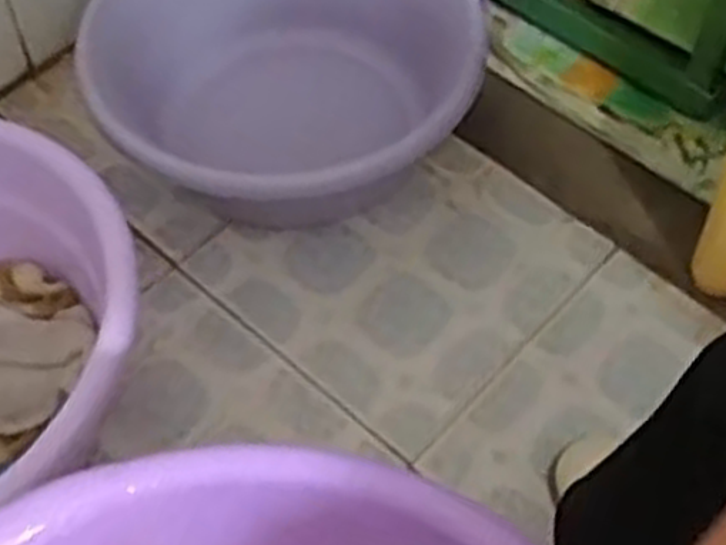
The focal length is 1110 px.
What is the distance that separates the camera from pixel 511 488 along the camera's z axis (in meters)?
0.921

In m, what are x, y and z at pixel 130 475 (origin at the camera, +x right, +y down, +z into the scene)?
(-0.103, 0.090, 0.519)

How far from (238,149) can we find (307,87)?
9.7 centimetres

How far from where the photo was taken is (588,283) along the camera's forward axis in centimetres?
100.6

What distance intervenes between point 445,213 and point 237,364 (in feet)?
0.796

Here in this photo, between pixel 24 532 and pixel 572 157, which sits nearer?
pixel 24 532

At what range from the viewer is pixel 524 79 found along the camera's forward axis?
1.144 m

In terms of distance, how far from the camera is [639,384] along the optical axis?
3.121 feet

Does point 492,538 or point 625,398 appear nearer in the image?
point 492,538

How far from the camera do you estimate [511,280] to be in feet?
3.374

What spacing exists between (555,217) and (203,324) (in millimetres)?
342

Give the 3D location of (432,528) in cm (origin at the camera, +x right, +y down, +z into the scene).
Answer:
(3.3, 11.5, 51.3)

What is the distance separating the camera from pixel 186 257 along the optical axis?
1052 millimetres

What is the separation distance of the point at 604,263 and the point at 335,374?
10.41 inches

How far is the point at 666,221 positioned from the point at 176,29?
0.524m

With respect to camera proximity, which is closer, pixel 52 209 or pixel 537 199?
pixel 52 209

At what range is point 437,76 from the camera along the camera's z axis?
3.645 ft

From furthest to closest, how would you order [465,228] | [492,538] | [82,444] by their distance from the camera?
[465,228] > [82,444] > [492,538]

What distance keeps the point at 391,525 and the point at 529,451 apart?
0.432 m

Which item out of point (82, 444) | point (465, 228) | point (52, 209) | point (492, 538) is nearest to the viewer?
point (492, 538)

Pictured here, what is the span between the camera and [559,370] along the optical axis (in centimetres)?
96.8

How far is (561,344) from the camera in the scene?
98.0cm

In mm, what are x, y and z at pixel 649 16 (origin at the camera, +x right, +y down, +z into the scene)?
(307, -274, 1146)
